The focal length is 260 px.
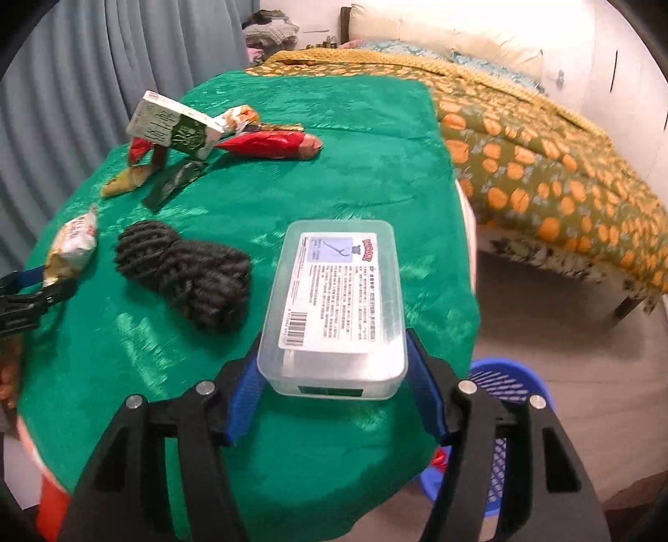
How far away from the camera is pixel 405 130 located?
0.306 m

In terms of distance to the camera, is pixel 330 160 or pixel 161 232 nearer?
pixel 161 232

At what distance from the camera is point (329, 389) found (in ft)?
0.294

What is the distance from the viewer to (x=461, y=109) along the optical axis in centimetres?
38.9

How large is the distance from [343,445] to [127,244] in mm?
179

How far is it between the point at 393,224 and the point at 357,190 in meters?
0.051

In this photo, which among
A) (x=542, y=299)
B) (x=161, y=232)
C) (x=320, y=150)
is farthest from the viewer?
(x=542, y=299)

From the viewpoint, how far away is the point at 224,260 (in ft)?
0.429

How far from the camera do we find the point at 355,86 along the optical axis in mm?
459

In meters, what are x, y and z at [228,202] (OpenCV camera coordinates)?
(-0.094, -0.065, 0.210)

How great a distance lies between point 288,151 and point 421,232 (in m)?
0.167

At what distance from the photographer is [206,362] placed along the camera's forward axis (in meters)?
0.123

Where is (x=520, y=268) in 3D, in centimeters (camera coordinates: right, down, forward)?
(63.9, -2.5, 71.3)

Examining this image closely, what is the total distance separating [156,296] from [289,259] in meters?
0.110

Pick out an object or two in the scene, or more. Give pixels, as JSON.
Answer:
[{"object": "orange-patterned cover", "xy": [543, 146]}, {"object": "clear plastic box", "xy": [338, 292]}, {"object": "blue mesh basket", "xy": [519, 376]}]

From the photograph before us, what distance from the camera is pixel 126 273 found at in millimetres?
134

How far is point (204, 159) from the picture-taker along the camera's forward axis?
0.274m

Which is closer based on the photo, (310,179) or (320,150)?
(310,179)
